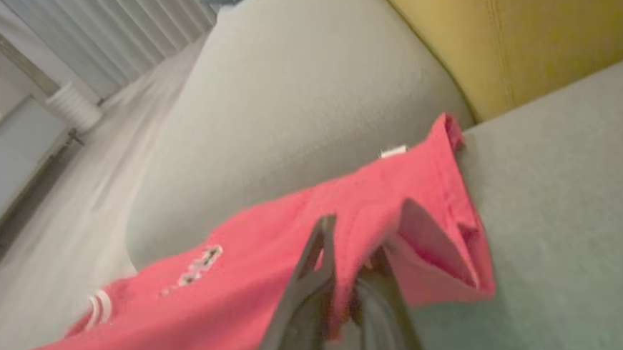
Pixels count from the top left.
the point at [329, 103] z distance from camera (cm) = 47.6
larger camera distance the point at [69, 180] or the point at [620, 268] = point at [69, 180]
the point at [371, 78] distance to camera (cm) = 47.1
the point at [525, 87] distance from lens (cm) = 36.0
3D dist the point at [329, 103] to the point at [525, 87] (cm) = 23.3
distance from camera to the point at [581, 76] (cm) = 33.5
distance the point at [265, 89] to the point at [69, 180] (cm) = 238.3
